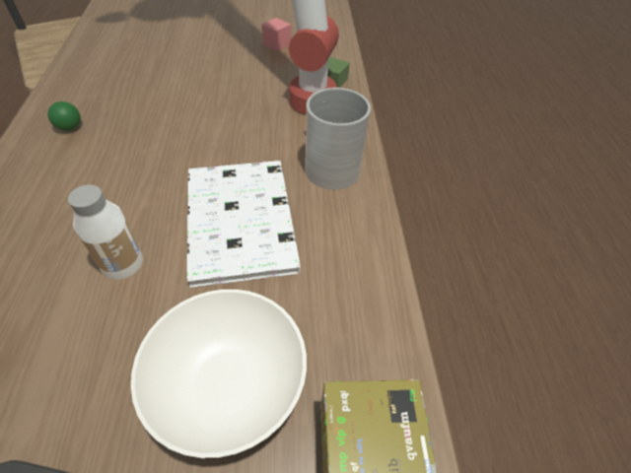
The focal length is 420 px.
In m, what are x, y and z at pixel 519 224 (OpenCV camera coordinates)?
(0.763, -0.046, 1.577)

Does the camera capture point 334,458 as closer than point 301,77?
Yes

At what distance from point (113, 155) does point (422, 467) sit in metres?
0.56

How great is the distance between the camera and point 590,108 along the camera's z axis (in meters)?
2.08

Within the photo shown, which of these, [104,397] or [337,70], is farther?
[337,70]

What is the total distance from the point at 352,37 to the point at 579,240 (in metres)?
1.19

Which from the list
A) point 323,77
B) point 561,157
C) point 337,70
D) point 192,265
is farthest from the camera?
point 561,157

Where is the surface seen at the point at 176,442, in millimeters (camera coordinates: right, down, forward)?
(-112, 166, 339)

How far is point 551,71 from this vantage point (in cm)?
228.9

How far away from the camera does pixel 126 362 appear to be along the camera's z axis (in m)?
0.42

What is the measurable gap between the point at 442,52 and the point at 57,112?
7.372ft

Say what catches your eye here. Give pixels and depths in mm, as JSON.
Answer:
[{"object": "mug", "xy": [335, 141], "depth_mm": 516}, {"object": "ball", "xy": [64, 115], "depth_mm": 610}, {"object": "bowl", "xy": [218, 373], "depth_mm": 410}, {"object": "bottle", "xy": [105, 233], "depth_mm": 421}]

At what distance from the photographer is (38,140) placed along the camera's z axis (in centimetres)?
62.4

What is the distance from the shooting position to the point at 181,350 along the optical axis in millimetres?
411

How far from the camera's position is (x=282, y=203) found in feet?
1.78

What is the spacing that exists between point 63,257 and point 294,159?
12.73 inches

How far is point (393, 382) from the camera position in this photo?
0.35 m

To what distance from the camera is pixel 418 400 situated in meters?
0.34
